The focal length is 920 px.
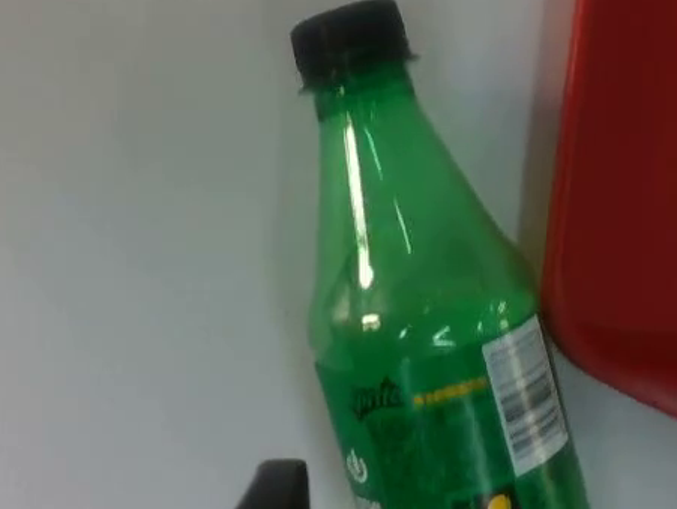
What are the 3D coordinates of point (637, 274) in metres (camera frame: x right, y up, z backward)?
(0.091, -0.006, -0.281)

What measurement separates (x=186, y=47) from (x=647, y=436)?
0.18 metres

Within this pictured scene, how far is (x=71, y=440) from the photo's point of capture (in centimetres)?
25.3

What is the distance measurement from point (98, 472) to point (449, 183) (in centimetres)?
12.5

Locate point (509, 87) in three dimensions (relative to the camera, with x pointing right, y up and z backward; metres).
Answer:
(0.050, 0.049, -0.272)

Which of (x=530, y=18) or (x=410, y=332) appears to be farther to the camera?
(x=530, y=18)

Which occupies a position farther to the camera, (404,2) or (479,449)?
(404,2)

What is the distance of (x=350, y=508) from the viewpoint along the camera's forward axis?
0.885ft

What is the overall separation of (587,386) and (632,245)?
0.04 meters

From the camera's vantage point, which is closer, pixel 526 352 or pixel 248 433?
pixel 526 352

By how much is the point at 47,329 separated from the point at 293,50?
0.10 metres

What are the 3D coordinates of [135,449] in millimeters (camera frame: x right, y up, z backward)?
(-56, -54, -256)

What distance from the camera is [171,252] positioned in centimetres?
25.5

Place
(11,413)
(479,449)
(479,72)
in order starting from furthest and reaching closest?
(479,72)
(11,413)
(479,449)

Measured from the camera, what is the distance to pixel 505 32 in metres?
0.27

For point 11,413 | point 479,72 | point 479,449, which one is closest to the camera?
point 479,449

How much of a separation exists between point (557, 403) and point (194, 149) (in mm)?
118

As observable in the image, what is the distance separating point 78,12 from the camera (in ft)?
0.81

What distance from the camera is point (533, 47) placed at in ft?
0.89

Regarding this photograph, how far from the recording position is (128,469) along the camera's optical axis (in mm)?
256

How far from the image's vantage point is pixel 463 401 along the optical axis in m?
0.21

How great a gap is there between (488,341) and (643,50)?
0.12 m

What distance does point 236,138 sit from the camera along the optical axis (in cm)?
25.6
